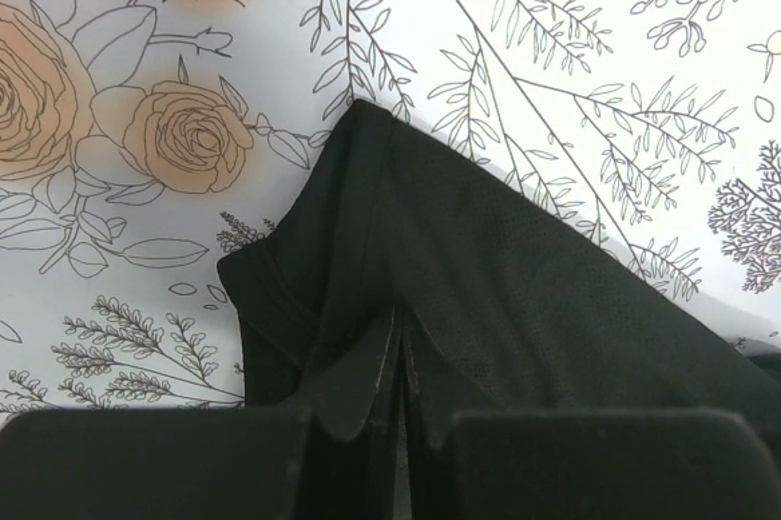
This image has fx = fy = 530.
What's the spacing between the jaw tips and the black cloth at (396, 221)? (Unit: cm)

3 cm

